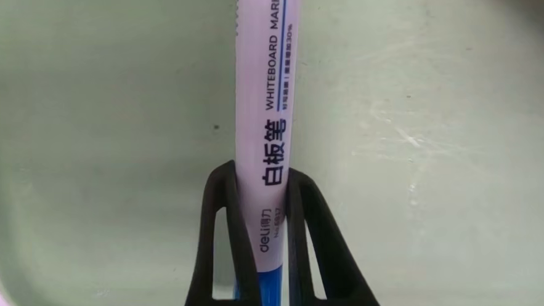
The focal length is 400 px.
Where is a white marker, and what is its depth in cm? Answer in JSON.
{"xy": [263, 90], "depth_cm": 11.4}
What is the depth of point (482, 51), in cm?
13.3
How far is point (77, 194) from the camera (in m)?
0.156
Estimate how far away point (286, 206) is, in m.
0.131
